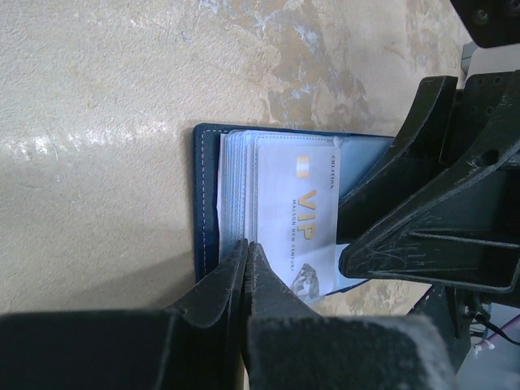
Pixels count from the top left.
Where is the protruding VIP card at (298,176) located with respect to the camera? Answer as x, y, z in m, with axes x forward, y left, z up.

[0.159, -0.017, 0.011]

